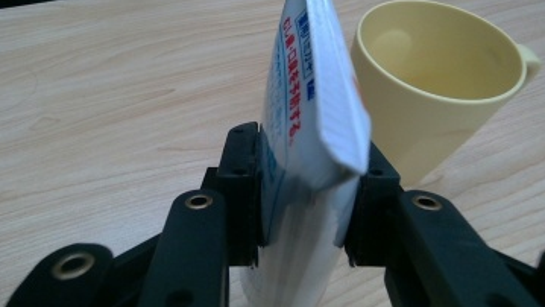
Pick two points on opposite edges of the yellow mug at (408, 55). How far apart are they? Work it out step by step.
True span: about 8.6 cm
Edges: (368, 12), (476, 128)
Span in the image = sqrt((476 - 368)^2 + (128 - 12)^2) = 158 px
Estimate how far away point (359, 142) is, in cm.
6.4
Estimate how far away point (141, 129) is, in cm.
25.7
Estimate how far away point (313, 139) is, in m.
0.07
